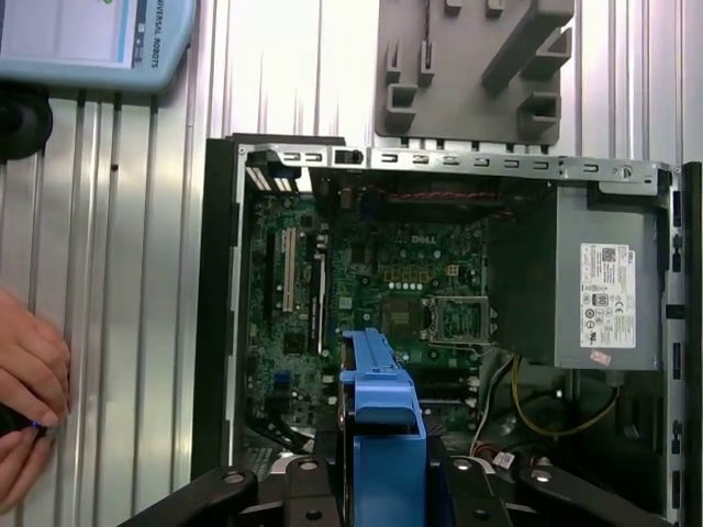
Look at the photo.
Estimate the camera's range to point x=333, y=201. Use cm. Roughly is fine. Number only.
45
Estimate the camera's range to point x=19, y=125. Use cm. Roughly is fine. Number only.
46
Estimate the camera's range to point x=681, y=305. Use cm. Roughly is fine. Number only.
32
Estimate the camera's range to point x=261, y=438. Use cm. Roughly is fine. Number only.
45
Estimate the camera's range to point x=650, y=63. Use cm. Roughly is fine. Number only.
50
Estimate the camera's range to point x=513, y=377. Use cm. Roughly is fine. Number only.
44
